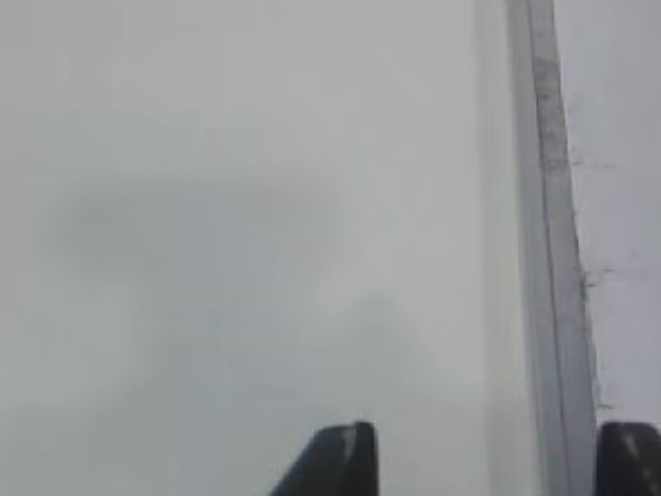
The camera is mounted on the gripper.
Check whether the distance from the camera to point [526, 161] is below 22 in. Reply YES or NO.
YES
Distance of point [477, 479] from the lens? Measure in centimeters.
33.5 cm
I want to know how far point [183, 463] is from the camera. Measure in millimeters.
342 mm
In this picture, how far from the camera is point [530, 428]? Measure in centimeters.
34.5 cm
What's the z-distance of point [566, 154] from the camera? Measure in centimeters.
40.4 cm
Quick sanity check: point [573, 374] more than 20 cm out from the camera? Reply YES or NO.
YES
